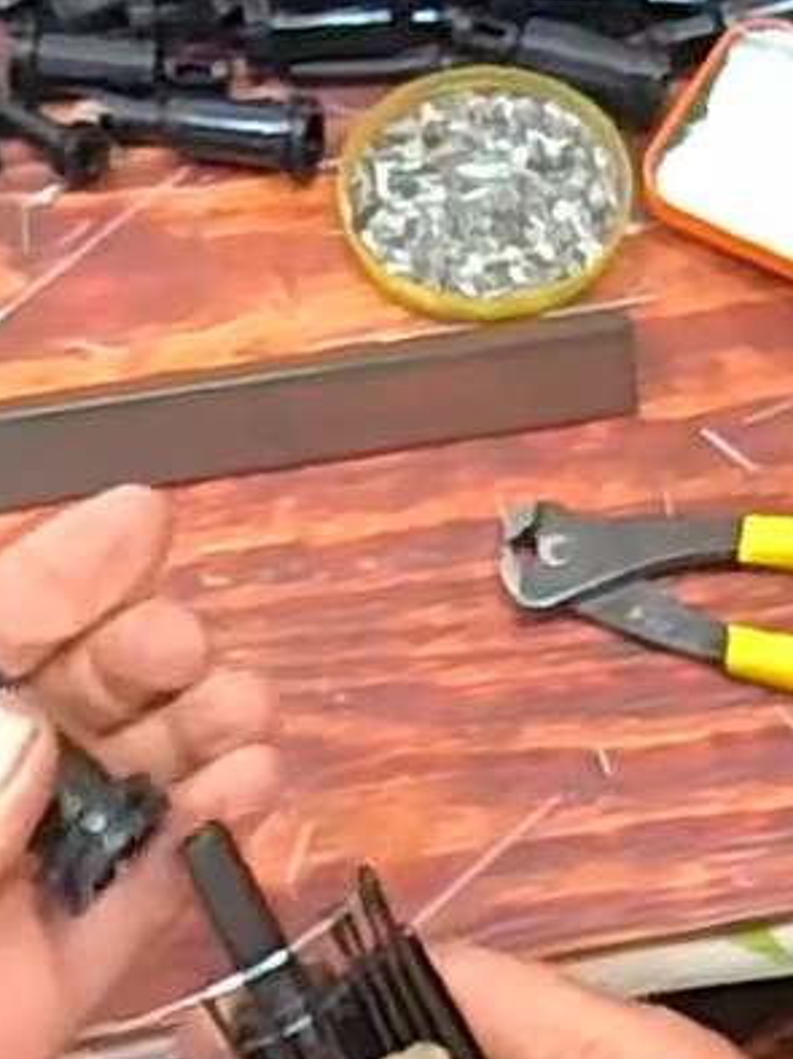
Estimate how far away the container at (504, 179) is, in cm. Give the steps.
Edges: (336, 194), (636, 194)
True size ~ 8.8 cm
Apparent size = 636 - 336 = 300 px
Focal length ~ 1770 px
Distance from the camera = focal length * true size / apparent size = 1770 * 8.8 / 300 = 51.9 cm
